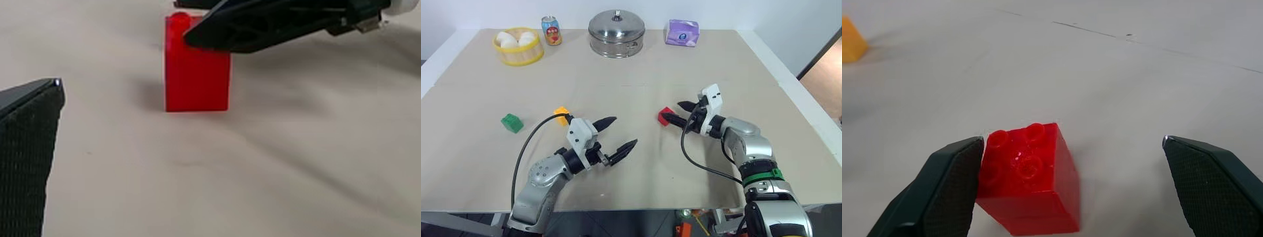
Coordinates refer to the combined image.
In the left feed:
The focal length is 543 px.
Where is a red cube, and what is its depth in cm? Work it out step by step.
Position in the image: (194, 64)
Edge pixels: (164, 62), (231, 62)
Size in pixels = 231 − 164 = 67 px
True size ≈ 3.2 cm
Depth = focal length × true size / size in pixels = 543 × 3.2 / 67 = 25.9 cm
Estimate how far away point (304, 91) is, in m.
0.283
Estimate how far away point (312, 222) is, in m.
0.198
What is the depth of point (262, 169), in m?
0.227
